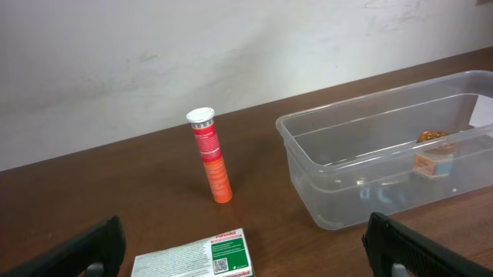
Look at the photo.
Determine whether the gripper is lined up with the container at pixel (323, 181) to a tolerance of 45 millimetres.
no
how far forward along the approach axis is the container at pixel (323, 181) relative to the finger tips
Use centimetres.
13.0 centimetres in the pointing direction.
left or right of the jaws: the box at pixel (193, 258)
Looks like left.
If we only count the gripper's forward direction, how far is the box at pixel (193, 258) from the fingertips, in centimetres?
I'd say 10.2 centimetres.
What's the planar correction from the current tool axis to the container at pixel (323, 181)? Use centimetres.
It's 7.5 centimetres to the right and 7.2 centimetres down in the gripper's frame.
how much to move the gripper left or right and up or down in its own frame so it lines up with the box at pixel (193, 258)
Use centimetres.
The alignment correction needed for the box at pixel (193, 258) in the end effector's frame is 5.4 centimetres to the left and 14.7 centimetres down.
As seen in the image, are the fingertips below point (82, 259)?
No.
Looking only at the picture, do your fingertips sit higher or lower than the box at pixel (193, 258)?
The fingertips are higher in the picture.
